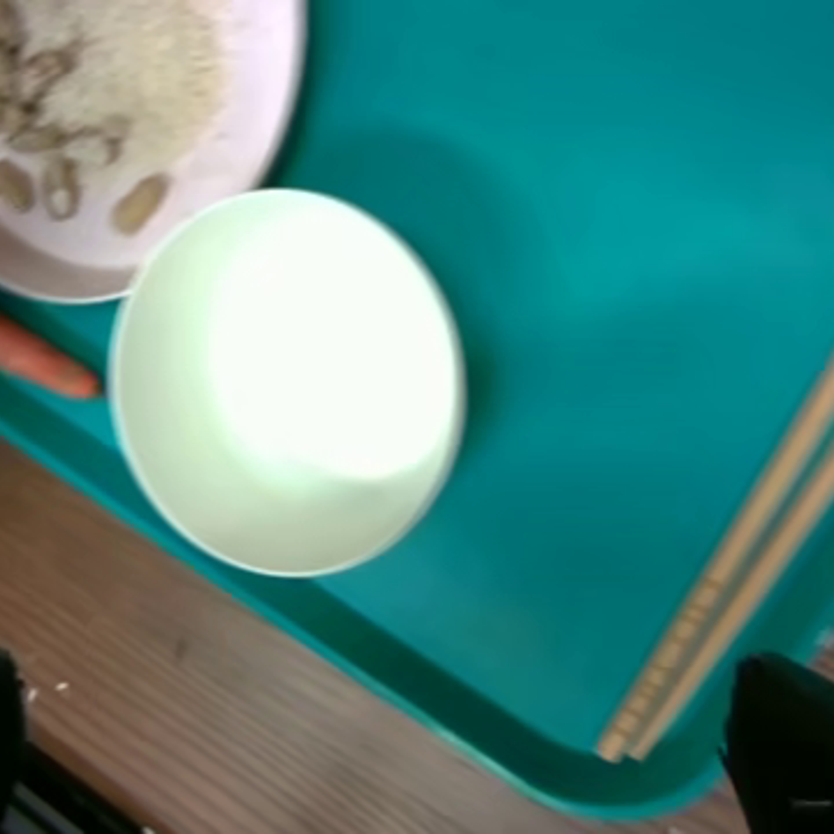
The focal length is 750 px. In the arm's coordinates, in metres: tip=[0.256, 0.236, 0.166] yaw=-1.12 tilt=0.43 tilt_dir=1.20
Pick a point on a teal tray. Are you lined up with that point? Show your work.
Teal tray: pixel (649, 165)
Going straight down, the gripper lands at: (526, 462)
Gap right in the image ≈ 0.035 m
Gap up in the image ≈ 0.098 m
Image right, in the arm's axes = (cos(yaw), sin(yaw)) = (cos(-1.12), sin(-1.12)) = (0.436, -0.900)
Image up, in the arm's axes = (-sin(yaw), cos(yaw)) = (0.900, 0.436)
Move = gap right × image right + gap up × image up = 0.035 × (0.436, -0.900) + 0.098 × (0.900, 0.436) = (0.103, 0.011) m
Goal = tip + move = (0.256, 0.236) + (0.103, 0.011) = (0.359, 0.247) m
Length of the move = √(0.103² + 0.011²) = 0.104 m
Lined up (within 0.02 m)? 0.104 ≥ 0.02, so no
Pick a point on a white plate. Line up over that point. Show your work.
White plate: pixel (68, 262)
Going straight down, the gripper lands at: (526, 462)
Gap right in the image ≈ -0.184 m
Gap up in the image ≈ 0.070 m
Image right, in the arm's axes = (cos(yaw), sin(yaw)) = (cos(-1.12), sin(-1.12)) = (0.436, -0.900)
Image up, in the arm's axes = (-sin(yaw), cos(yaw)) = (0.900, 0.436)
Move = gap right × image right + gap up × image up = -0.184 × (0.436, -0.900) + 0.070 × (0.900, 0.436) = (-0.017, 0.196) m
Goal = tip + move = (0.256, 0.236) + (-0.017, 0.196) = (0.239, 0.432) m
Length of the move = √((-0.017)² + 0.196²) = 0.197 m
Lined up before moving (within 0.02 m)? 0.197 ≥ 0.02, so no
